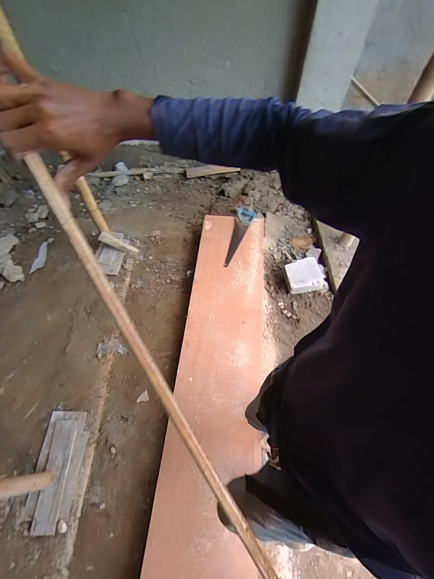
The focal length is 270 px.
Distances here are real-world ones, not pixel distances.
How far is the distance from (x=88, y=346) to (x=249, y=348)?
0.903 m

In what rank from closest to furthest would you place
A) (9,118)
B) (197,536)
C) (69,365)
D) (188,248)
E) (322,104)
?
1. (9,118)
2. (197,536)
3. (69,365)
4. (188,248)
5. (322,104)

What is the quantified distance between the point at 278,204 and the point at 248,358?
1271mm

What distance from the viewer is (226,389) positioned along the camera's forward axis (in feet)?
4.125

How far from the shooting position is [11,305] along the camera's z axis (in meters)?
1.625

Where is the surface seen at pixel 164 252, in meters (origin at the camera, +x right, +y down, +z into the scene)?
(-0.367, -0.254, 1.846)

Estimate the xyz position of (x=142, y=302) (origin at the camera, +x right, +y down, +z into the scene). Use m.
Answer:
(-0.457, 0.077, 1.628)

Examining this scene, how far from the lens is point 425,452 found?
0.337 metres

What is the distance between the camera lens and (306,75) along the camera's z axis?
187.4cm

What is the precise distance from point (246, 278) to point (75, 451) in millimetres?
1218

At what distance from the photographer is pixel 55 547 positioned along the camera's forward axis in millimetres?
1068

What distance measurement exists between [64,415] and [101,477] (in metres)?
0.329

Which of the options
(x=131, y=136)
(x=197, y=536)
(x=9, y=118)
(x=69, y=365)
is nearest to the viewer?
(x=9, y=118)

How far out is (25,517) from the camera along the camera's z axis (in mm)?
1103

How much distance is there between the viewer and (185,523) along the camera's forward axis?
1046 millimetres

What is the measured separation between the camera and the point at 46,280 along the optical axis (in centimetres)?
171.9

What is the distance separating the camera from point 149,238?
1923mm

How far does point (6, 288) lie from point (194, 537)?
1721 millimetres

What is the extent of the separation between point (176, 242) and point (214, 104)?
1573 mm

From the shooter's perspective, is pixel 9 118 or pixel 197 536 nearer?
pixel 9 118

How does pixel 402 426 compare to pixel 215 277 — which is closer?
pixel 402 426

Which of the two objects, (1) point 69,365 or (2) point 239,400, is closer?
(2) point 239,400

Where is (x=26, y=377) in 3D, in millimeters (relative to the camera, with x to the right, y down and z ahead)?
(-1008, 467, 1412)
